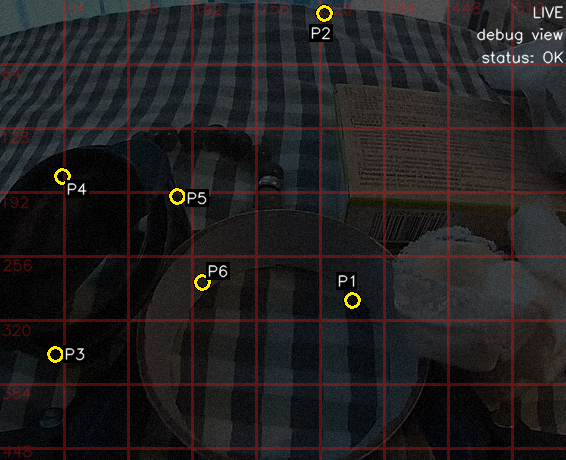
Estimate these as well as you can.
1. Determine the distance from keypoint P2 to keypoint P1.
Roughly 20.8 centimetres.
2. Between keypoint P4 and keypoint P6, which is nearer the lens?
Keypoint P4.
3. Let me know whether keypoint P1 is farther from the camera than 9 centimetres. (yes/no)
Yes.
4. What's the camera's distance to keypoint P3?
Roughly 7.7 centimetres.
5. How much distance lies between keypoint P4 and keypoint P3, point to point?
Roughly 5.1 centimetres.
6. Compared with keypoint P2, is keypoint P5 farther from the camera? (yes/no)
No.
